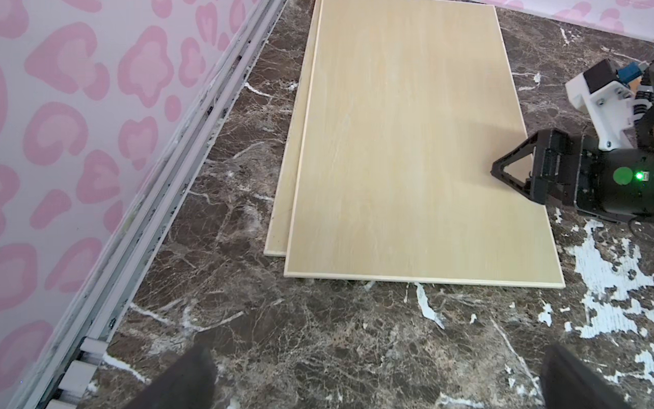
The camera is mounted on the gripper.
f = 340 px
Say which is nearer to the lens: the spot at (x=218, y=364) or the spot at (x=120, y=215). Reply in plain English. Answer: Looks like the spot at (x=218, y=364).
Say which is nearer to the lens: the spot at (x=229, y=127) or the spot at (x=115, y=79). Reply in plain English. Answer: Looks like the spot at (x=115, y=79).
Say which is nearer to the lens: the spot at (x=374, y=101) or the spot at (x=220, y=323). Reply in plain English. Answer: Looks like the spot at (x=220, y=323).
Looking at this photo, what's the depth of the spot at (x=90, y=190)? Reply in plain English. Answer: Approximately 0.401 m.
